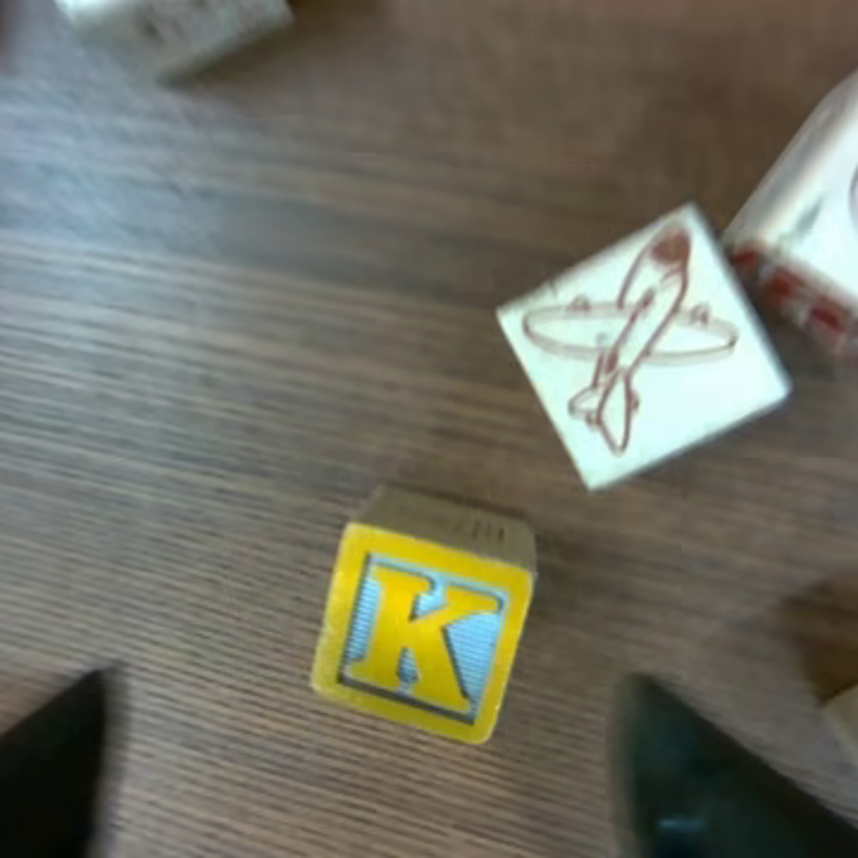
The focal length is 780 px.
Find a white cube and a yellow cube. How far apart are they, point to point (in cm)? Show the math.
White cube: at (644, 353), depth ≈ 10.9 cm
Yellow cube: at (432, 585), depth ≈ 11.7 cm
Offset in the image plane ≈ 4.5 cm
Depth offset = 11.7 − 10.9 = 0.8 cm
Straight-line distance = √(offset in the image plane² + depth offset²) = √(4.5² + 0.8²) = 4.6 cm
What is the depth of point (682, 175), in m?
0.132
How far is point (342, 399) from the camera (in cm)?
14.8
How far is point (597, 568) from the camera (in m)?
0.143
